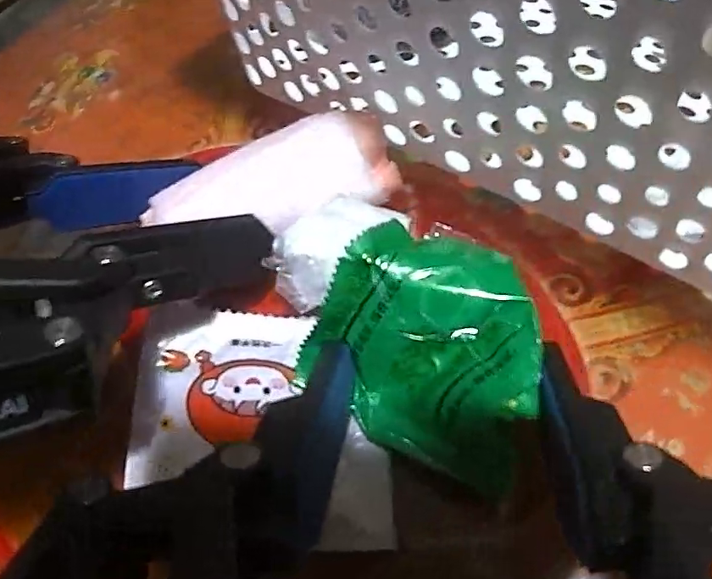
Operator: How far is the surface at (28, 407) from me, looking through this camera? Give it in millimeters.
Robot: around 81 mm
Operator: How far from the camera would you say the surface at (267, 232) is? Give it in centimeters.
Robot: around 14.0 cm
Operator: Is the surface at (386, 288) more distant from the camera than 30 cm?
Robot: no
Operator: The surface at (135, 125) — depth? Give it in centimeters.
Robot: around 21.9 cm
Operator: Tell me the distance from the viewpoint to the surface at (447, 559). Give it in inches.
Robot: around 4.6 in
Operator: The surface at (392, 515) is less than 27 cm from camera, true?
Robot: yes
